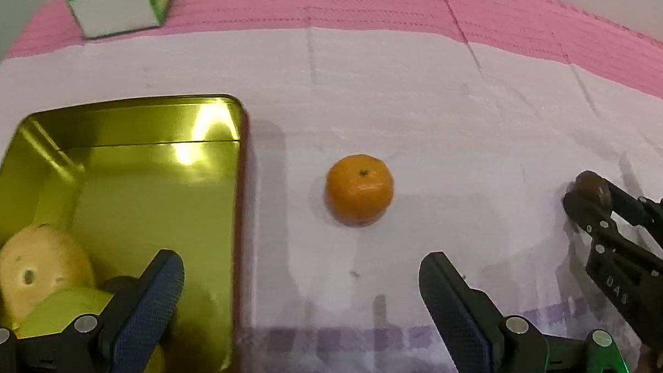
Jaw opening for the pale orange round fruit seen at (x=358, y=180)? Round it.
0.04 metres
Of the pale orange round fruit seen at (x=358, y=180) and the big green fruit seen at (x=59, y=308), which has the smaller depth?
the big green fruit
How far is the pale orange round fruit seen at (x=358, y=180) located from the big green fruit seen at (x=59, y=308)? Round it.
0.16 metres
Which one is closer up, the pale tan round fruit seen at (x=41, y=259) or the gold tin tray seen at (x=135, y=178)?
the pale tan round fruit
